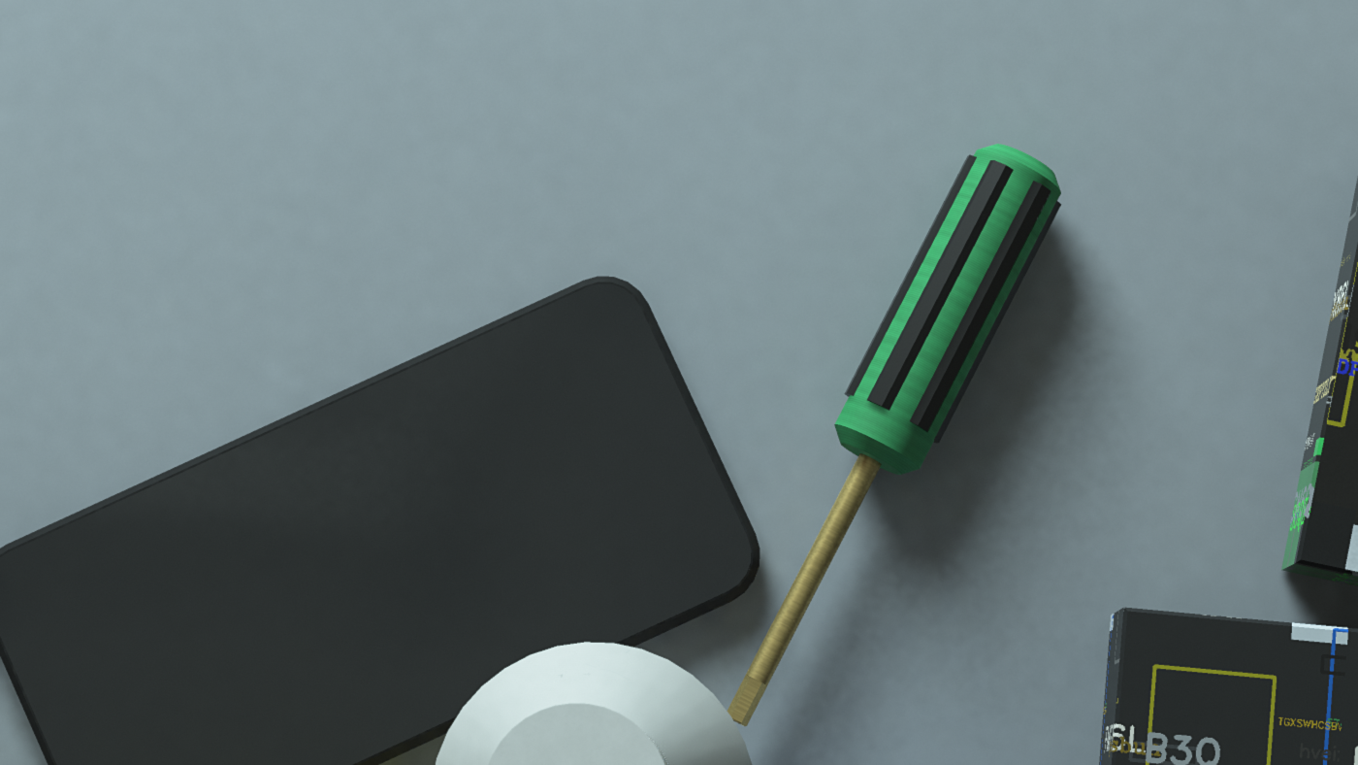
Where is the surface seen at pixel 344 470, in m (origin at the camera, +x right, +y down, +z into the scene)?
(-0.073, 0.019, 0.844)

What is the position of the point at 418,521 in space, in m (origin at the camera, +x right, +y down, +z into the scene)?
(-0.057, 0.030, 0.842)

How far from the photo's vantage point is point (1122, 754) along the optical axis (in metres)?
0.815

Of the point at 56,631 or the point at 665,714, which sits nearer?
the point at 665,714

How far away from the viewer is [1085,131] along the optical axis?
86.0 centimetres

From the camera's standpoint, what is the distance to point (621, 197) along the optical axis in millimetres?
859

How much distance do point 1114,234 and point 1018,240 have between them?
3.1cm

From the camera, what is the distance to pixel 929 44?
86.3 cm

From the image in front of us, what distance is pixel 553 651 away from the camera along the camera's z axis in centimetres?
70.6

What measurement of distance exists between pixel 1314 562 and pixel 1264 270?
0.071 metres

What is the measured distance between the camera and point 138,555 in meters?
0.842

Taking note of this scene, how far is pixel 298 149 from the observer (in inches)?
33.91

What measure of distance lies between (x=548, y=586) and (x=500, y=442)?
0.109 feet

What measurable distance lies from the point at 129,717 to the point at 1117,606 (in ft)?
0.711

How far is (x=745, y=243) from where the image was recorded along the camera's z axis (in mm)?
858

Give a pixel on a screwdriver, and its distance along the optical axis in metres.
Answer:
(923, 355), 0.833 metres
